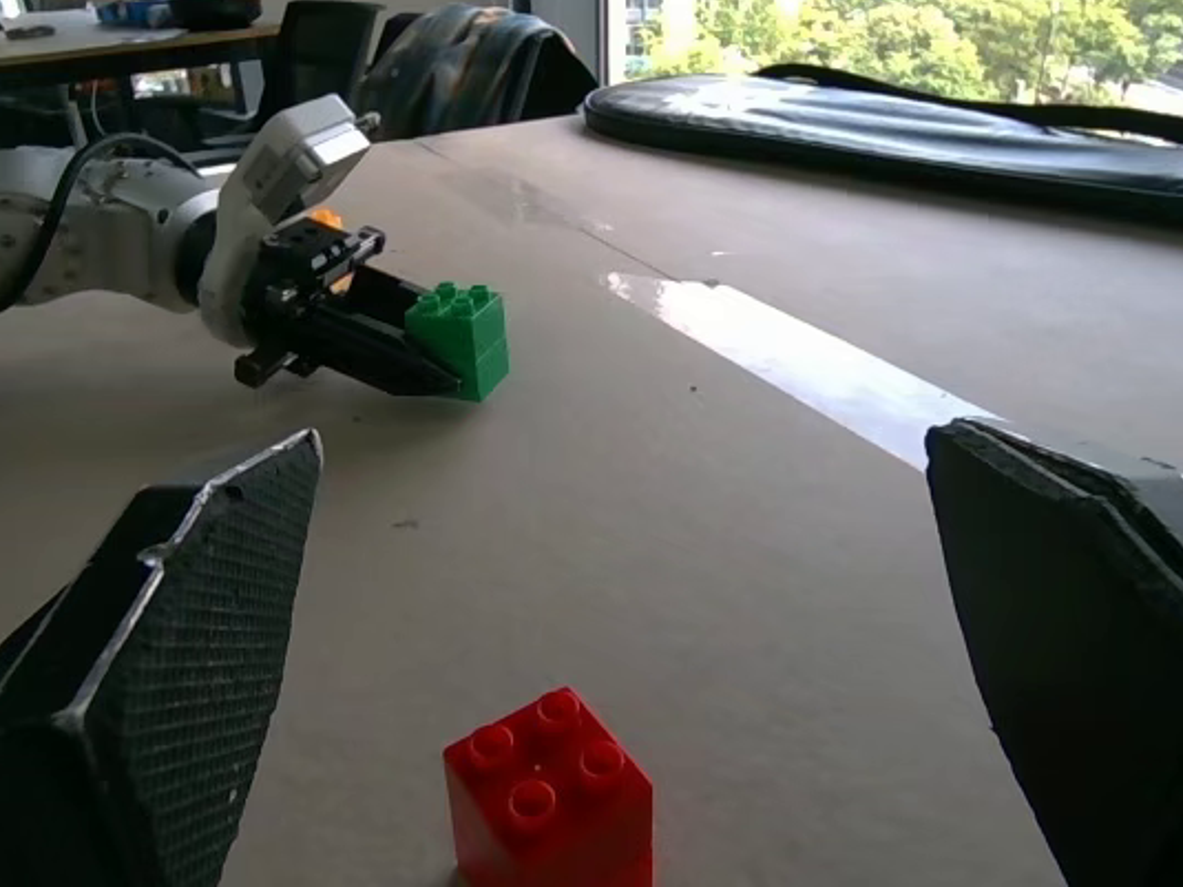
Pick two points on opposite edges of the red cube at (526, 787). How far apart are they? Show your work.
True size ≈ 4.1 cm
Edges: (447, 787), (651, 787)
Size in pixels = 651 - 447 = 204 px
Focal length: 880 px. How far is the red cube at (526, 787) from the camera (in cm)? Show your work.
Depth = focal length * true size / size in pixels = 880 * 4.1 / 204 = 17.7 cm
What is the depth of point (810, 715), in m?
0.227
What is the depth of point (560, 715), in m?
0.180
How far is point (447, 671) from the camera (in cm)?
24.7
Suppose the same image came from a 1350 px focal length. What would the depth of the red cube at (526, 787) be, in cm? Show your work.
Depth = focal length * true size / size in pixels = 1350 * 4.1 / 204 = 27.1 cm
